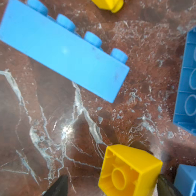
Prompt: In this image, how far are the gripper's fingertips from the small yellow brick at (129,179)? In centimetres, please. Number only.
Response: 1.8

